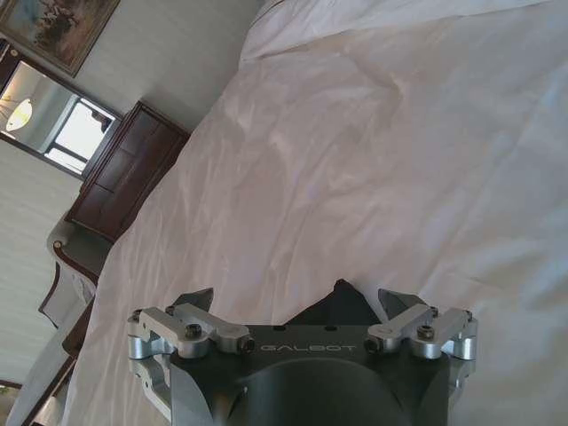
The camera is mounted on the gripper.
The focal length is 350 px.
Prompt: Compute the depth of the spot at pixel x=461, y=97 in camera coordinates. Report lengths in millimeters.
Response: It's 341 mm away.

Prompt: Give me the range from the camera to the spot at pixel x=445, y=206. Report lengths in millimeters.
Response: About 301 mm from the camera.

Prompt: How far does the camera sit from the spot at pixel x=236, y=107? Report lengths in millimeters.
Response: About 1004 mm.

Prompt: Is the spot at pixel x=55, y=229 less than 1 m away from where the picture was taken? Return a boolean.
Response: false

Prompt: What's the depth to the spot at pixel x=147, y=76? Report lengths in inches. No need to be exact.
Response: Roughly 118 in.

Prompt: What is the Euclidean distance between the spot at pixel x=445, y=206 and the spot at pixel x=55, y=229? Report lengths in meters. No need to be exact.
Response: I'd say 3.00 m.

